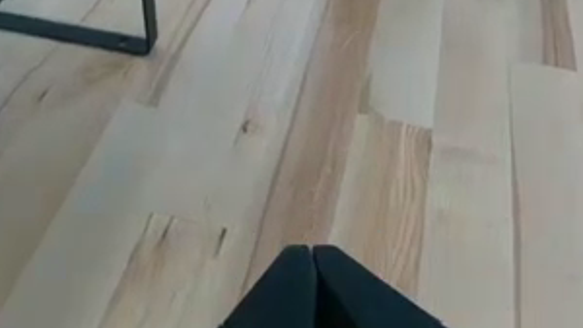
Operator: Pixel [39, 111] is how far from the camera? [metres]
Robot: 0.362 m
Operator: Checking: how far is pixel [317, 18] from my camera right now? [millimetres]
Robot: 446 mm
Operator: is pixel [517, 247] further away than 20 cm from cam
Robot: Yes
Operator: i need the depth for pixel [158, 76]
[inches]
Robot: 15.4 in
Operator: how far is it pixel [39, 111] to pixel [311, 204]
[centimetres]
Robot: 16.9 cm
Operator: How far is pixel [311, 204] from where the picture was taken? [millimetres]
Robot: 332 mm
